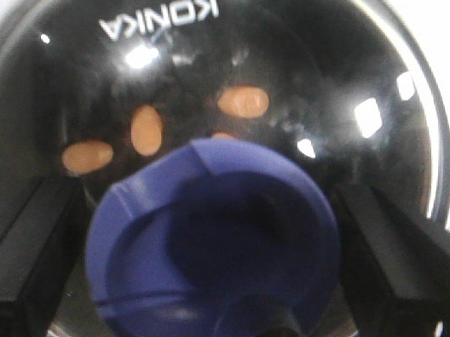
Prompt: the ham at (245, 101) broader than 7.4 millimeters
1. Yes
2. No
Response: 1. Yes

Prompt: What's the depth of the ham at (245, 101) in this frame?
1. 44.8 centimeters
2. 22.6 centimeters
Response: 2. 22.6 centimeters

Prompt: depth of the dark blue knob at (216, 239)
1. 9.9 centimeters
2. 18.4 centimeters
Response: 1. 9.9 centimeters

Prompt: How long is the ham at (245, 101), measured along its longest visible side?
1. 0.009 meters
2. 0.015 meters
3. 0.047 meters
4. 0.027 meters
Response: 4. 0.027 meters

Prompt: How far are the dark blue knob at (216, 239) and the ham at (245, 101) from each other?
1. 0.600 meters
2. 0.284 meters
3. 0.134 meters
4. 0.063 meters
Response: 3. 0.134 meters

